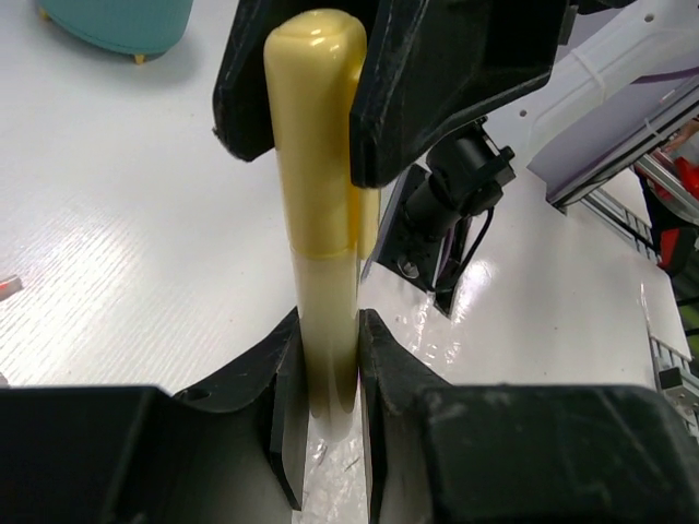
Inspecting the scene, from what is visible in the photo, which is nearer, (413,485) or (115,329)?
(413,485)

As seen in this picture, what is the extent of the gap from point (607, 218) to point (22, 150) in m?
0.949

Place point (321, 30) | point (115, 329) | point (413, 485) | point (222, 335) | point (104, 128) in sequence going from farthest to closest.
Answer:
point (104, 128) → point (222, 335) → point (115, 329) → point (321, 30) → point (413, 485)

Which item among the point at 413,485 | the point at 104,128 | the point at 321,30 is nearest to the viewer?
the point at 413,485

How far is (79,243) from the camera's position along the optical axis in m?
0.329

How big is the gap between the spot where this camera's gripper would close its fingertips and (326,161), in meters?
0.085

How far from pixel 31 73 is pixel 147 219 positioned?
177 mm

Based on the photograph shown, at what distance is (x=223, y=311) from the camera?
36.0cm

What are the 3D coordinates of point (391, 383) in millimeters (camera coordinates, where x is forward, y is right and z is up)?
(80, 7, -22)

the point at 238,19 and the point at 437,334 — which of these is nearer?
the point at 238,19

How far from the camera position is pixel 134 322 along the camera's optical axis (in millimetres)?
320

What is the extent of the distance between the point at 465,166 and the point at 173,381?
1.074 feet

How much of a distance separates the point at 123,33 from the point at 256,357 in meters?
0.452

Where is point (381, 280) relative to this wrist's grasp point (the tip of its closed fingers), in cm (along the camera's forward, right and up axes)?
(31.8, 3.8, 0.3)

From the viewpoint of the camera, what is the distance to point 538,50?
0.348 feet

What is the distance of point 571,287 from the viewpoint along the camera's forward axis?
662mm

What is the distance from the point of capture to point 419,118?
0.070 metres

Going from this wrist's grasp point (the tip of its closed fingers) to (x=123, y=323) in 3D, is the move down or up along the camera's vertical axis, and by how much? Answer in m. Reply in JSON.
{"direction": "down", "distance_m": 0.025}

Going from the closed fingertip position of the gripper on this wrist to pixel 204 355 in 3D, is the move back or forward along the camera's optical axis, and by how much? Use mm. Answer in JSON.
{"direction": "forward", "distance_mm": 185}

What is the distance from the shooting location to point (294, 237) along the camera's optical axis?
8.6cm

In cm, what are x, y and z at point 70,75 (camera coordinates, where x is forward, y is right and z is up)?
(40.2, -26.9, 18.3)

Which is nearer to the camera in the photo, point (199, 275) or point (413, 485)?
point (413, 485)

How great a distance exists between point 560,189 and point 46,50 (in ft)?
2.473

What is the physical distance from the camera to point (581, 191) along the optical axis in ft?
2.424

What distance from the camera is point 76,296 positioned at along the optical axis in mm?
310

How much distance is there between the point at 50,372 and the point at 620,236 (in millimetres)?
948

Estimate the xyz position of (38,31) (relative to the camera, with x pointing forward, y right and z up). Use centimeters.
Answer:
(41.2, -30.5, 23.0)
